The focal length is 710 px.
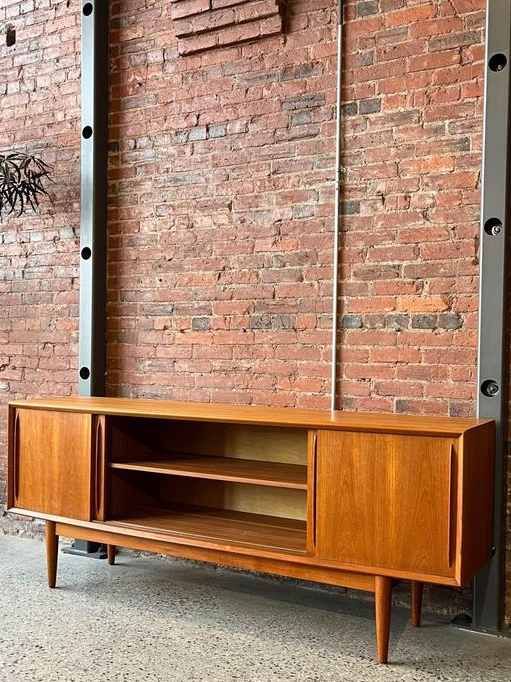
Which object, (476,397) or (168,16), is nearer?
(476,397)

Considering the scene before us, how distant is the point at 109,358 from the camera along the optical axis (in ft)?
14.0

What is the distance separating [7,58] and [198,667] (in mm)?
3937

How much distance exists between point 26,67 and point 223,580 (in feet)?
11.1

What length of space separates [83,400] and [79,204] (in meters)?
1.30

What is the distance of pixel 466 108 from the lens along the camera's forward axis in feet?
10.7

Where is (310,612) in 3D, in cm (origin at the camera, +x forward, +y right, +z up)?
(327, 26, -126)

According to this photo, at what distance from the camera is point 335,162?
3.56m

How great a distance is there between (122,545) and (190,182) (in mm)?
1980

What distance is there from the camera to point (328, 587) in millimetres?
3558

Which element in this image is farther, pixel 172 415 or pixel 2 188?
pixel 2 188

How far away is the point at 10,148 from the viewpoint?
4.65 meters

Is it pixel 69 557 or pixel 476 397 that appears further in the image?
pixel 69 557

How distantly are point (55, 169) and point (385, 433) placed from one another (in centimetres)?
286

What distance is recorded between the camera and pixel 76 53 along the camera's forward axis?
4.40m

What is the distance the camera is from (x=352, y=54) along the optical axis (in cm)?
353

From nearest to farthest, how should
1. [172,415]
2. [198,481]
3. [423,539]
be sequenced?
[423,539]
[172,415]
[198,481]

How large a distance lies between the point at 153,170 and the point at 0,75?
4.79ft

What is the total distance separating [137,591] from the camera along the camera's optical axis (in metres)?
3.52

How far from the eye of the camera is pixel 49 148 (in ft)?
14.7

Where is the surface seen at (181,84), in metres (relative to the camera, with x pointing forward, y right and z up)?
(4.02, -0.41, 1.43)

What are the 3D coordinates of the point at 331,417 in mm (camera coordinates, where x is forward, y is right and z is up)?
(2986, 318, -322)

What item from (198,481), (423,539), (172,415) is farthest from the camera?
(198,481)
